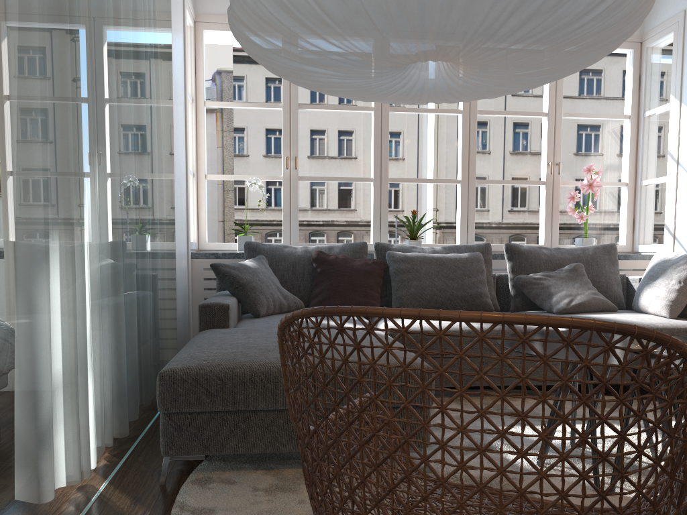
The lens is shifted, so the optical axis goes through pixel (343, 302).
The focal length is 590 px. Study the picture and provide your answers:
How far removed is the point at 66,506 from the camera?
1.67 meters

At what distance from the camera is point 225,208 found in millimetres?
60074

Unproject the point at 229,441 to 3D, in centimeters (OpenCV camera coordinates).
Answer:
(-40, 48, 205)

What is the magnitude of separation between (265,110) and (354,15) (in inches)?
2405

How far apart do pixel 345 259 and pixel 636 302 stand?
1867mm

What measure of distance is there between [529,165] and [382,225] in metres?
50.6

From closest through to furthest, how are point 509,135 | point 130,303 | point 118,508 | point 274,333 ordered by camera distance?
point 118,508, point 130,303, point 274,333, point 509,135

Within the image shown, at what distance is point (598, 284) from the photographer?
4.01 m

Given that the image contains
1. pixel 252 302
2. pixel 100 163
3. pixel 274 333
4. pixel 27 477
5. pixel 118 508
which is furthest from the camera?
pixel 252 302

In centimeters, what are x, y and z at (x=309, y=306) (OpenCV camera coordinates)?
(-21, 3, 367)

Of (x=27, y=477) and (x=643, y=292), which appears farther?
(x=643, y=292)

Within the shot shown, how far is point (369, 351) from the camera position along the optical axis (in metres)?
2.26

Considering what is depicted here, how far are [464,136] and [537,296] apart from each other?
1.50 m

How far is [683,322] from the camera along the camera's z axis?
11.0 feet

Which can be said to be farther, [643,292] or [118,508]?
[643,292]

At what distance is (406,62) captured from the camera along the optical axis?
2026mm

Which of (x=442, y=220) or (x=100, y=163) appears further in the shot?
(x=442, y=220)

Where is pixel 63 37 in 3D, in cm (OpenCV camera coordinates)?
(-79, -74, 166)

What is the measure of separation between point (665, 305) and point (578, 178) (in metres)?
50.9

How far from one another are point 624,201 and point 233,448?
1766cm

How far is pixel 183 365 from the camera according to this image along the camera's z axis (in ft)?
6.73

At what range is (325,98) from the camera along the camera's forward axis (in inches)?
2292

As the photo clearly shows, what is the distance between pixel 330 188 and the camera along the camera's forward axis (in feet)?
194
